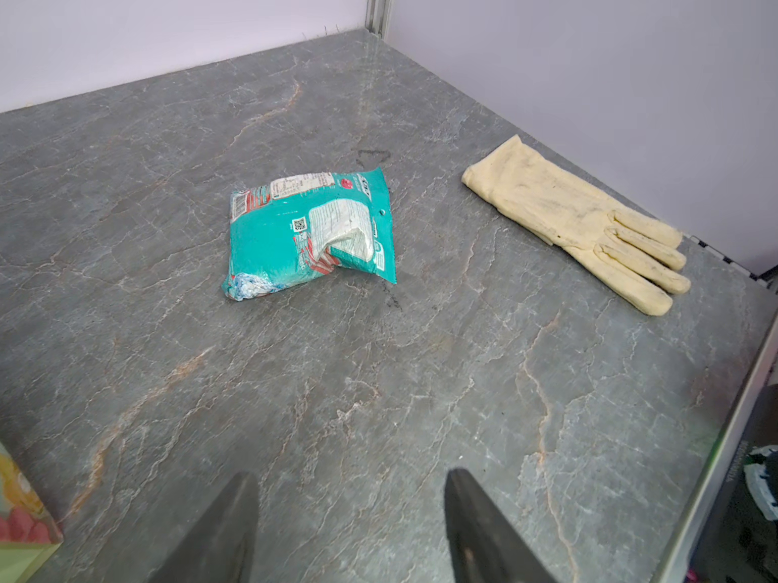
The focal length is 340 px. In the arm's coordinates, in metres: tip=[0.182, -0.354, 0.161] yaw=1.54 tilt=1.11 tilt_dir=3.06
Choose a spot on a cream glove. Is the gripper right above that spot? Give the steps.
Cream glove: at (569, 213)
Where the gripper would land: (318, 538)
Error right in the image ≈ 0.267 m
Error up in the image ≈ 0.283 m
Image right, in the arm's axes = (cos(yaw), sin(yaw)) = (cos(1.54), sin(1.54)) = (0.031, 1.000)
Image up, in the arm's axes = (-sin(yaw), cos(yaw)) = (-1.000, 0.031)
Move = error right · image right + error up · image up = 0.267 · (0.031, 1.000) + 0.283 · (-1.000, 0.031) = (-0.275, 0.276) m
Target = tip + move = (0.182, -0.354) + (-0.275, 0.276) = (-0.093, -0.078) m
Length of the move = √((-0.275)² + 0.276²) = 0.390 m
Lined up (within 0.02 m)? 0.390 ≥ 0.02, so no
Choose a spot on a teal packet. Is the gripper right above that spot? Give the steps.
Teal packet: at (310, 223)
Where the gripper would land: (318, 538)
Error right in the image ≈ -0.017 m
Error up in the image ≈ 0.209 m
Image right, in the arm's axes = (cos(yaw), sin(yaw)) = (cos(1.54), sin(1.54)) = (0.031, 1.000)
Image up, in the arm's axes = (-sin(yaw), cos(yaw)) = (-1.000, 0.031)
Move = error right · image right + error up · image up = -0.017 · (0.031, 1.000) + 0.209 · (-1.000, 0.031) = (-0.210, -0.011) m
Target = tip + move = (0.182, -0.354) + (-0.210, -0.011) = (-0.028, -0.365) m
Length of the move = √((-0.210)² + (-0.011)²) = 0.210 m
Lined up (within 0.02 m)? 0.210 ≥ 0.02, so no
